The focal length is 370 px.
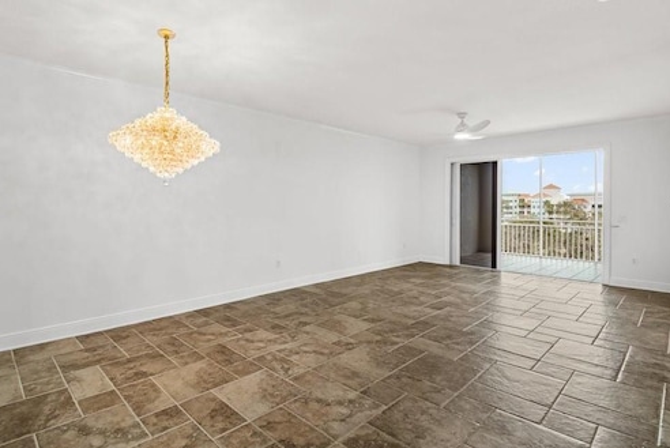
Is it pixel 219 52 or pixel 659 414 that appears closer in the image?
pixel 659 414

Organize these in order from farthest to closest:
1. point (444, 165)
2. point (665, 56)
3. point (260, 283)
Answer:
point (444, 165) > point (260, 283) > point (665, 56)

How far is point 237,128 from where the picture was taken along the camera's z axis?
15.4 ft

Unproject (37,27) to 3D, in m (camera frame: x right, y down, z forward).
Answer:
(-2.17, -1.43, 2.43)

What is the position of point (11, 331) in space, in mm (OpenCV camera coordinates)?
(-2840, 941, 3063)

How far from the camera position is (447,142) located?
296 inches

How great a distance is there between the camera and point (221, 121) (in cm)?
451

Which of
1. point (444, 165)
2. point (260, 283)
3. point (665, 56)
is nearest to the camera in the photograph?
point (665, 56)

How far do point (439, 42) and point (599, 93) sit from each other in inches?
103

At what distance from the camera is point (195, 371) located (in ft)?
9.29

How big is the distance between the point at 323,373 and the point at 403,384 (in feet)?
1.91

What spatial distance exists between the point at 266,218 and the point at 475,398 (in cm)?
338

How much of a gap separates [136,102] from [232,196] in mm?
1548

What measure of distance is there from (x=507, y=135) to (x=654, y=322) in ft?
12.0

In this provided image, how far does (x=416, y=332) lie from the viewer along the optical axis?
3.76m

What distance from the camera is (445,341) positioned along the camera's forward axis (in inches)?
140

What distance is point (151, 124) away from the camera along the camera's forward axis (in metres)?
2.57

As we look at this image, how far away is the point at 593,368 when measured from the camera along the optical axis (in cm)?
309

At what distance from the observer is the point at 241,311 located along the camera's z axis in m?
4.37

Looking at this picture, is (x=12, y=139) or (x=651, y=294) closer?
(x=12, y=139)

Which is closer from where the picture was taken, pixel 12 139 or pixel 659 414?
pixel 659 414

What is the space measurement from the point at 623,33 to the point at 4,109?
4988 mm

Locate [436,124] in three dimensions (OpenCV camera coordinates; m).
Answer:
(1.56, -1.57, 5.84)
